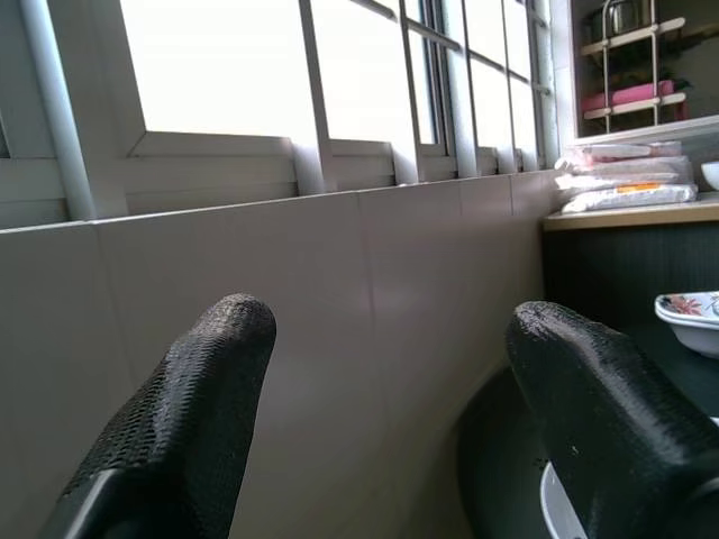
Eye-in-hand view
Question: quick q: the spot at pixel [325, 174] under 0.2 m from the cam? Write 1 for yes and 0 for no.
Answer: 0

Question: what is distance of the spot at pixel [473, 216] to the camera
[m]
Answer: approximately 0.524 m

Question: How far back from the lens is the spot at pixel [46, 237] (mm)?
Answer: approximately 168 mm

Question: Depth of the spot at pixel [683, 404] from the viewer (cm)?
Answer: approximately 6.1 cm

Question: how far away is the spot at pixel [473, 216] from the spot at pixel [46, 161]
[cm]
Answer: approximately 40.9 cm

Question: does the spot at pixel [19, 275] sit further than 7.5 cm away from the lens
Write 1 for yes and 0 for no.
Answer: 1

